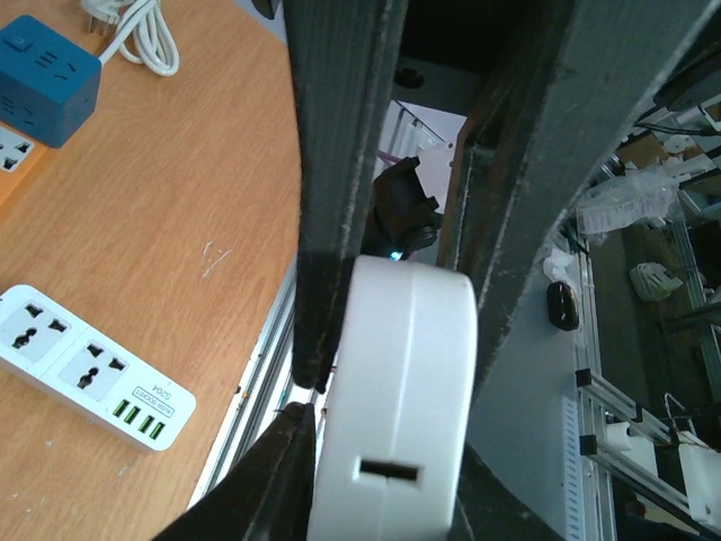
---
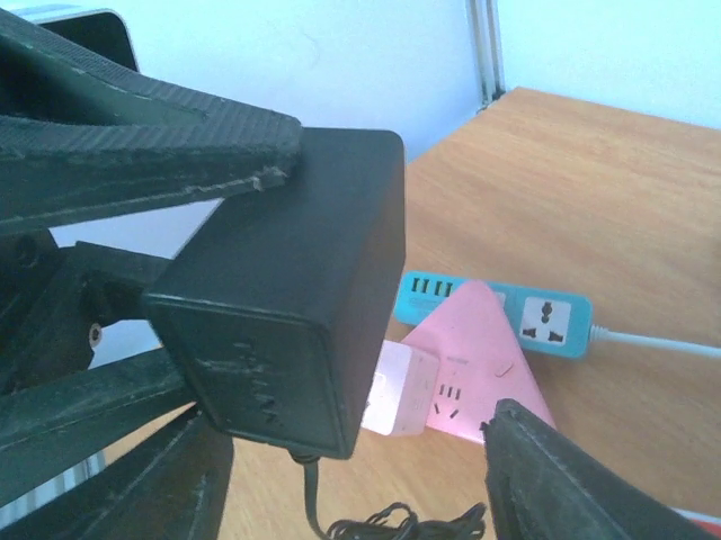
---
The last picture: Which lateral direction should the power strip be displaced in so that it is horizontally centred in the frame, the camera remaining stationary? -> Left
